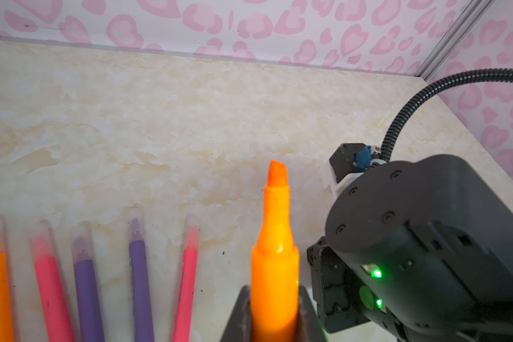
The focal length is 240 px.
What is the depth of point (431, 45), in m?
0.688
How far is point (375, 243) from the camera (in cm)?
10.4
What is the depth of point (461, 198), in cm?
9.4
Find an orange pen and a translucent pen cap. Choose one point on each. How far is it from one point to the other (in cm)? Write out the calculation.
Orange pen: at (274, 252), depth ≈ 7.2 cm
Translucent pen cap: at (80, 232), depth ≈ 25.5 cm
Gap in the image plane ≈ 20.4 cm
Depth gap = 25.5 − 7.2 = 18.3 cm
Straight-line distance = √(gap in the image plane² + depth gap²) = √(20.4² + 18.3²) = 27.4 cm
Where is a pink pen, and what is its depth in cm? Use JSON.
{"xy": [182, 320], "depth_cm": 23.0}
